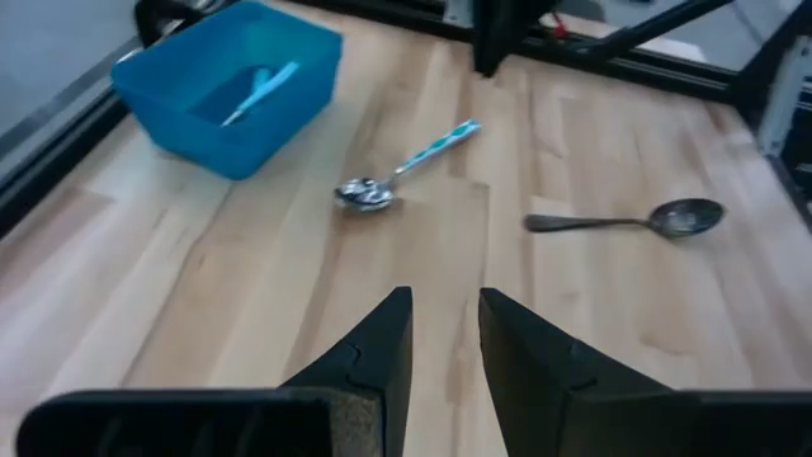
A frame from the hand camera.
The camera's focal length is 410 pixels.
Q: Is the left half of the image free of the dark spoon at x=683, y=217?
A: yes
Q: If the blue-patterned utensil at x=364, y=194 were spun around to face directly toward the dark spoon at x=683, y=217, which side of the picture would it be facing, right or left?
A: right
